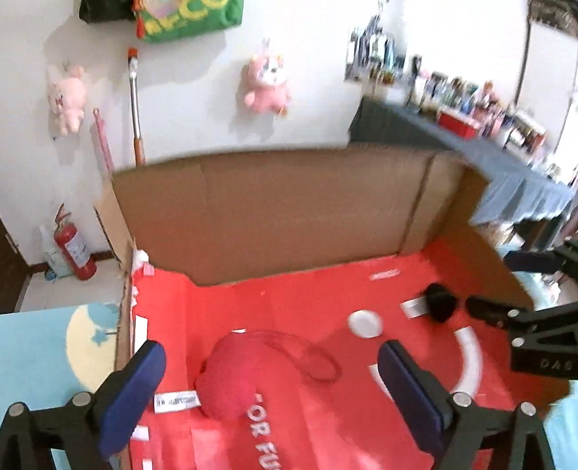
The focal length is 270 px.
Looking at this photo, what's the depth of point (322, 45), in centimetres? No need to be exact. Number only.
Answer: 89
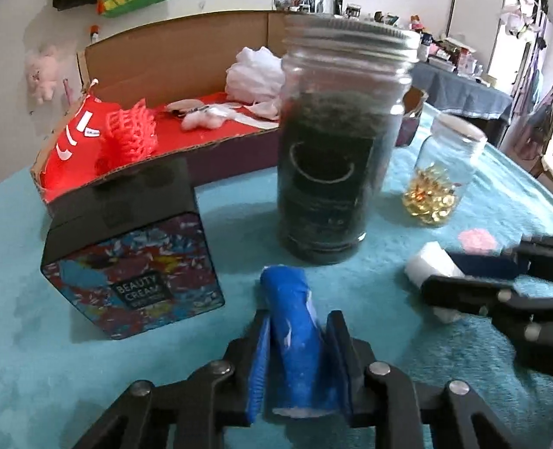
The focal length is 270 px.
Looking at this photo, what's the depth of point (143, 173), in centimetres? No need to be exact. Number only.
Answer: 10
